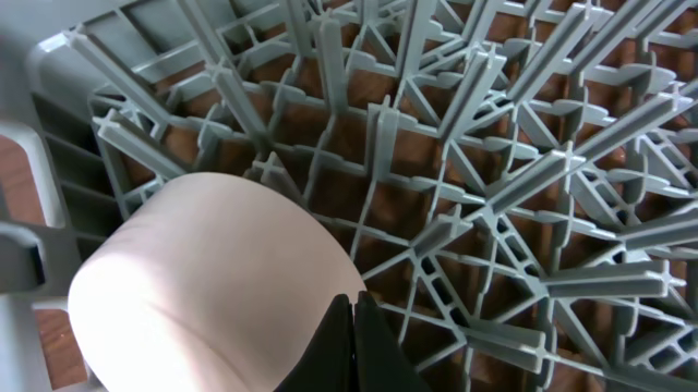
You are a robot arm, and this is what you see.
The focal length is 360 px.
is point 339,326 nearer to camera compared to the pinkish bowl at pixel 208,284 yes
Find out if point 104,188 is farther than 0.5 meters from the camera no
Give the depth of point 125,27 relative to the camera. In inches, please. about 8.8 inches
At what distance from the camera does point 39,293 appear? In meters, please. about 0.134 meters
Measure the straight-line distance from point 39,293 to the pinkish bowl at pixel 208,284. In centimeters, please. about 8.7 centimeters
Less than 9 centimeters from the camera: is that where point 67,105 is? no
